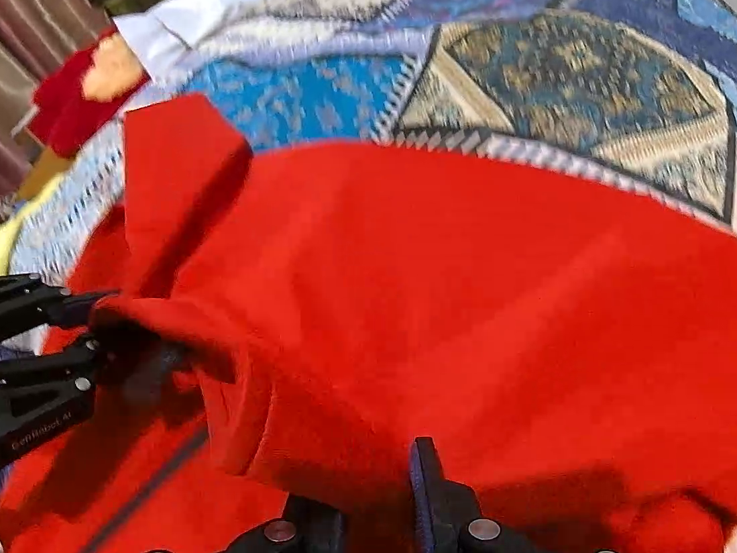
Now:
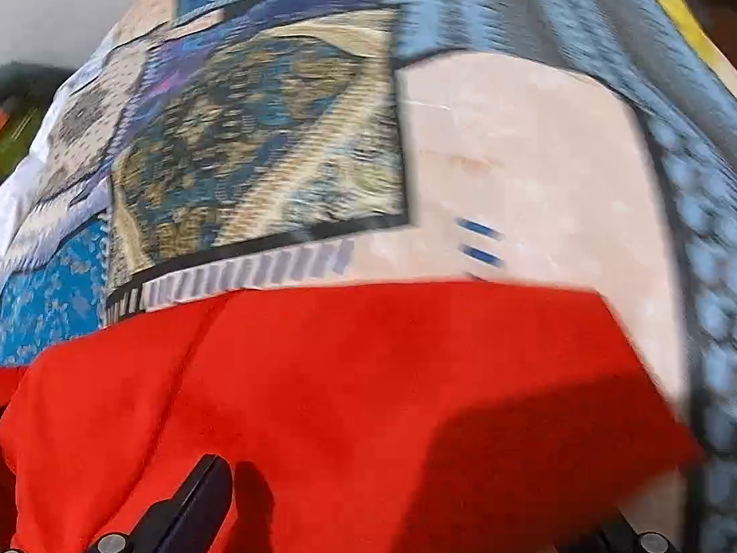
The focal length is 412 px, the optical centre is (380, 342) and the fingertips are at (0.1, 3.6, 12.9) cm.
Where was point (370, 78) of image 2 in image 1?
[715, 122]
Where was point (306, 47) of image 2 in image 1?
[670, 68]
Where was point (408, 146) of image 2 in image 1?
[735, 182]
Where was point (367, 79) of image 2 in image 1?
[714, 122]
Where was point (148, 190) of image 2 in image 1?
[507, 71]
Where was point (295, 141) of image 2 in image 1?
[664, 127]
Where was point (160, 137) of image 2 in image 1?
[522, 39]
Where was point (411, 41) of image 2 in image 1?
out of view
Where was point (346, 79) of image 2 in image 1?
[700, 111]
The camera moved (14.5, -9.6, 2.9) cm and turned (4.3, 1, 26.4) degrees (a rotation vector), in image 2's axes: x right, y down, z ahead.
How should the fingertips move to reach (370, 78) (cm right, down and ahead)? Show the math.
Same point in image 1: (715, 122)
Lens distortion: too large to triangulate
Depth ≈ 16.9 cm
Right of the camera ≈ -0.5 cm
Down from the camera ≈ -12.7 cm
From the fingertips = (right, down, depth) - fingertips = (-0.5, -12.7, 16.9) - (0.1, 3.6, 12.9) = (-0.6, -16.3, 4.0) cm
Between the fingers? no
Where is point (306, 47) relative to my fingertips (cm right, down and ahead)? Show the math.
Same point in image 1: (670, 68)
Lens distortion: too large to triangulate
Depth ≈ 18.8 cm
Right of the camera ≈ -4.2 cm
Down from the camera ≈ -16.8 cm
From the fingertips = (right, down, depth) - fingertips = (-4.2, -16.8, 18.8) - (0.1, 3.6, 12.9) = (-4.3, -20.4, 5.9) cm
Between the fingers? no
